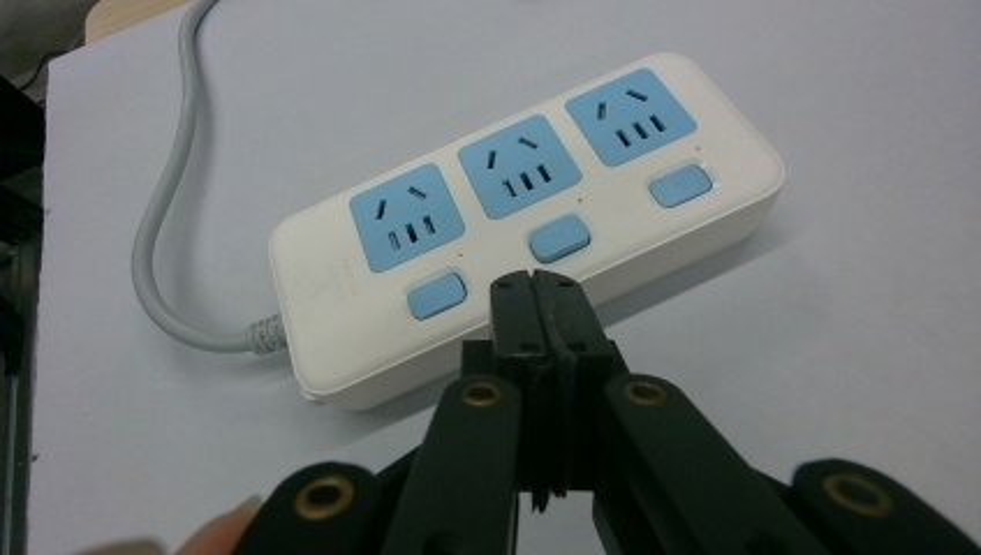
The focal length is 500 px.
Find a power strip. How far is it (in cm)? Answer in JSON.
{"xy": [526, 218], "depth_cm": 16.2}
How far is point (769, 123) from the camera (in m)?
0.197
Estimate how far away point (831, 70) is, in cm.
20.3
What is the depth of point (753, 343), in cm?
16.2
